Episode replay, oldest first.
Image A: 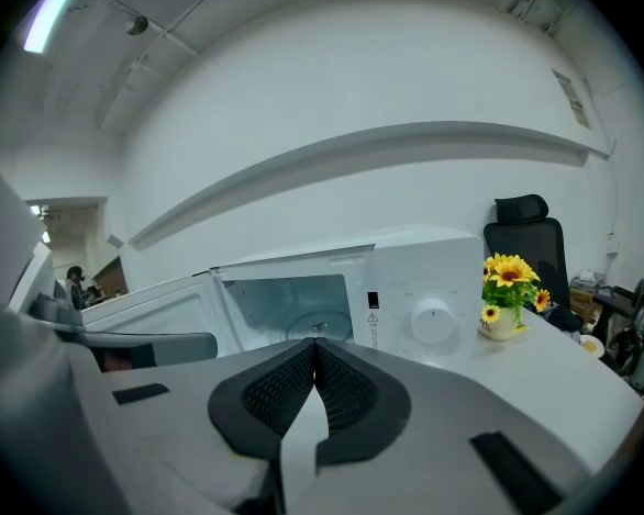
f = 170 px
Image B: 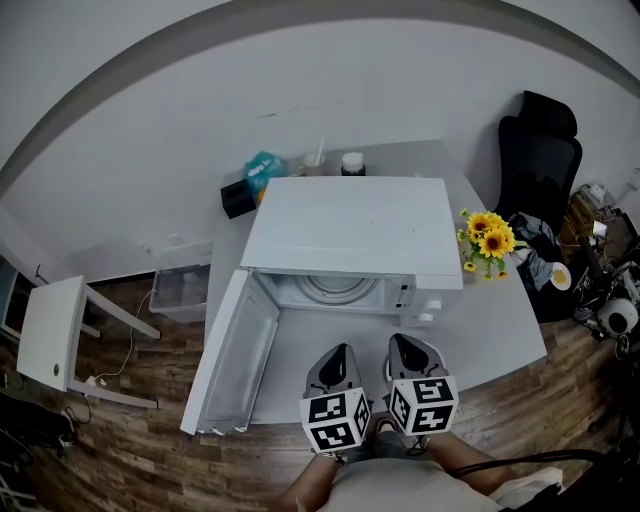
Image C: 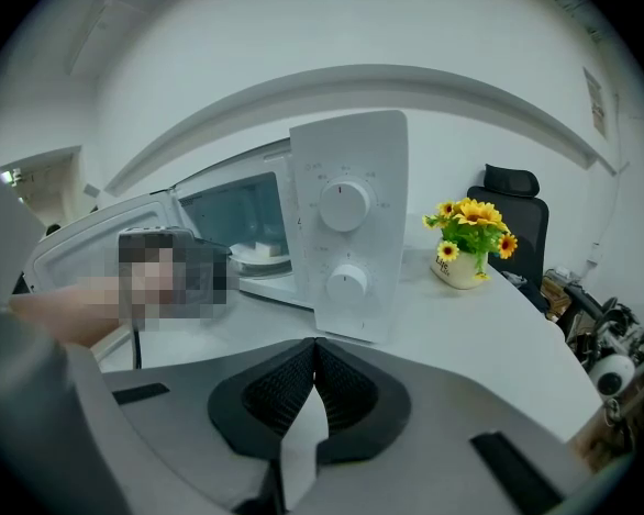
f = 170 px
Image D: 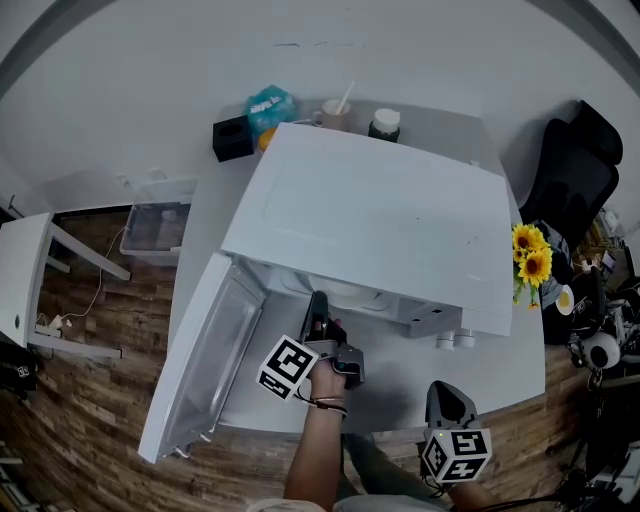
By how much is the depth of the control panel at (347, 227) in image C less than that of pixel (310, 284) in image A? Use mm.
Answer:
427 mm.
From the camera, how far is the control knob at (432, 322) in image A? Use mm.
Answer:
Approximately 121 mm.
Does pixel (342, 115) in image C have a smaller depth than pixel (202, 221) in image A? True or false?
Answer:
True.
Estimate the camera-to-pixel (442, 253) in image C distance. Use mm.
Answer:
Approximately 249 mm.
